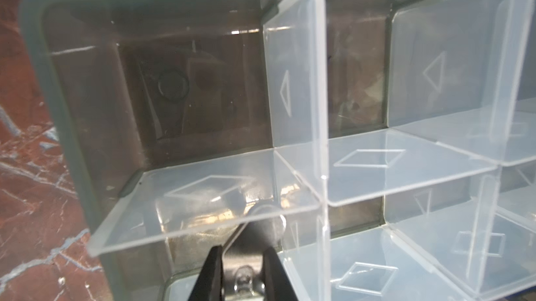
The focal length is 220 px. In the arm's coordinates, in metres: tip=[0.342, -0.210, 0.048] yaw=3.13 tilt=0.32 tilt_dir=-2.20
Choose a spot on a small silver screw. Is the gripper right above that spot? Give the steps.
Small silver screw: at (243, 279)
Where the gripper would land: (245, 262)
Gap right in the picture ≈ -0.003 m
Gap up in the picture ≈ 0.002 m
Picture right, in the arm's axes = (cos(yaw), sin(yaw)) = (cos(3.13), sin(3.13)) = (-1.000, 0.012)
Picture up, in the arm's axes = (-sin(yaw), cos(yaw)) = (-0.012, -1.000)
Move = gap right × picture right + gap up × picture up = -0.003 × (-1.000, 0.012) + 0.002 × (-0.012, -1.000) = (0.003, -0.002) m
Goal = tip + move = (0.342, -0.210) + (0.003, -0.002) = (0.345, -0.212) m
Distance to move = √(0.003² + (-0.002)²) = 0.004 m
Lined up (within 0.02 m)? 0.004 < 0.02, so yes
